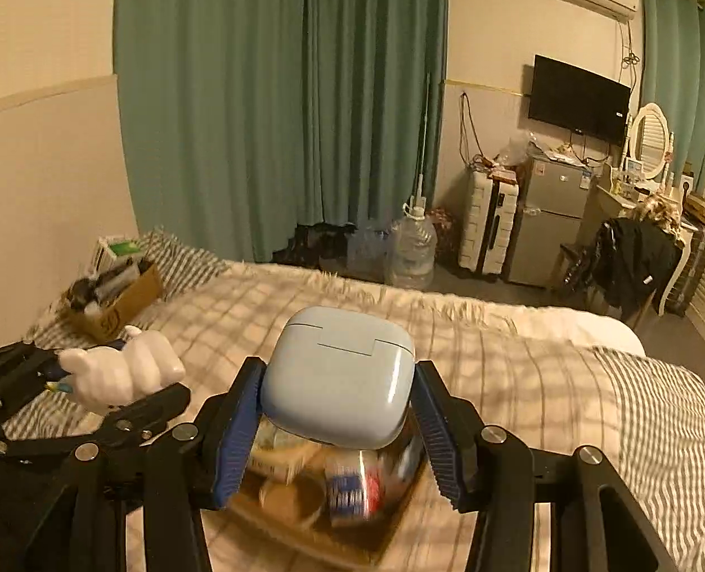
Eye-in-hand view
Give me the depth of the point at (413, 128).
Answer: 211.9 cm
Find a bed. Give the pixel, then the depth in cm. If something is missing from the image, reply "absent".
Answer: (538, 384), 44.3 cm
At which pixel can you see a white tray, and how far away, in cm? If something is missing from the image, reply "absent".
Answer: absent
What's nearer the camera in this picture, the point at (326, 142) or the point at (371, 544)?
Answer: the point at (371, 544)
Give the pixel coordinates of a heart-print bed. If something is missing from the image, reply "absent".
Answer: absent
